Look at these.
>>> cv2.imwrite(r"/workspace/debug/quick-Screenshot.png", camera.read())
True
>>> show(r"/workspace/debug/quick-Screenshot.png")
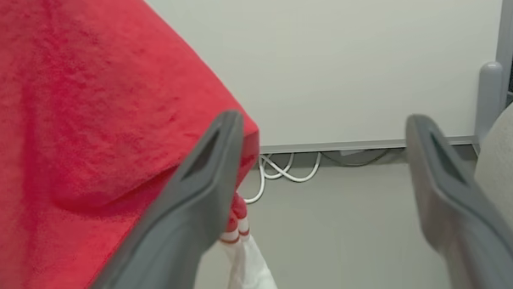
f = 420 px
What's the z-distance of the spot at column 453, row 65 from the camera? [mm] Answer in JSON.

{"value_mm": 679}

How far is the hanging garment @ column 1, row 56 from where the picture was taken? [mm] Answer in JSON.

{"value_mm": 149}

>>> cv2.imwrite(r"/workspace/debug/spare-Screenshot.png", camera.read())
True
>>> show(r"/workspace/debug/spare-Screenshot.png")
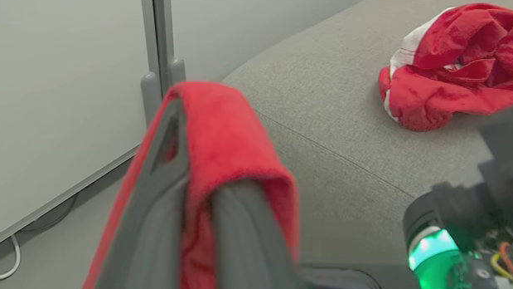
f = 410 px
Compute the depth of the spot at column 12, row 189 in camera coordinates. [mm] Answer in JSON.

{"value_mm": 660}

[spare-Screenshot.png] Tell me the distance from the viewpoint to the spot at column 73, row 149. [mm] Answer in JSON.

{"value_mm": 730}

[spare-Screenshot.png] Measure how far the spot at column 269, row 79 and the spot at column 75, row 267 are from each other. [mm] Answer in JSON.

{"value_mm": 493}

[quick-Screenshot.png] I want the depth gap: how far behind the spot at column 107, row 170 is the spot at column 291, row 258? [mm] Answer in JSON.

{"value_mm": 578}

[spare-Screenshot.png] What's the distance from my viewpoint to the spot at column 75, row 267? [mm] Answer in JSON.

{"value_mm": 733}

